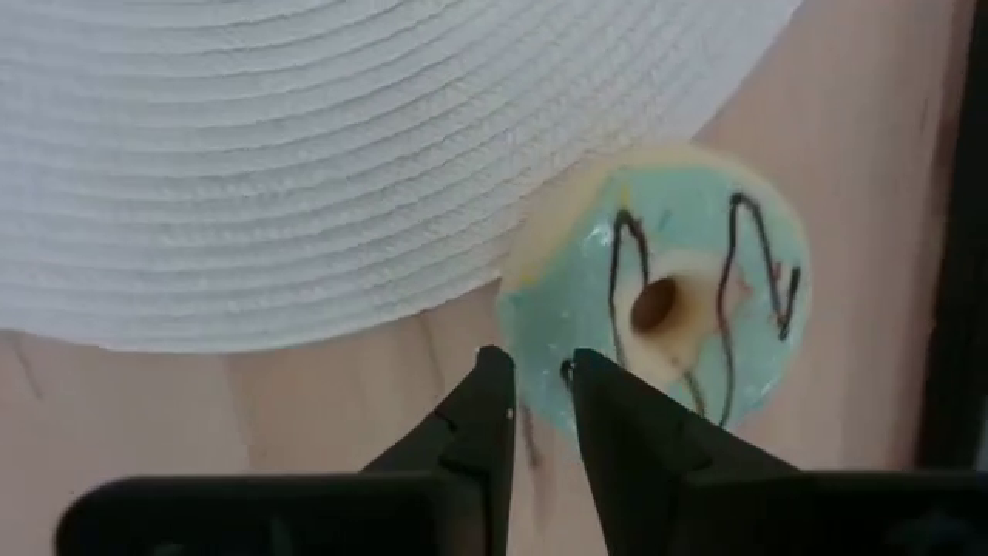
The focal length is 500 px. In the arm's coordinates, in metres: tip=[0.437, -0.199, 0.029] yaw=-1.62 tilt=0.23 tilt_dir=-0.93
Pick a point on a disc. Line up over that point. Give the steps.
Disc: pixel (309, 155)
Spot straight below the gripper: (533, 347)
Offset right in the image ~ -0.051 m
Offset up in the image ~ 0.045 m
Image right, in the arm's axes = (cos(yaw), sin(yaw)) = (cos(-1.62), sin(-1.62)) = (-0.049, -0.999)
Image up, in the arm's axes = (-sin(yaw), cos(yaw)) = (0.999, -0.049)
Move = offset right * image right + offset up * image up = -0.051 * (-0.049, -0.999) + 0.045 * (0.999, -0.049) = (0.047, 0.049) m
New position = tip + move = (0.437, -0.199) + (0.047, 0.049) = (0.484, -0.150) m
Distance to move = sqrt(0.047**2 + 0.049**2) = 0.068 m
Already lined up (within 0.02 m)? 0.068 >= 0.02, so no
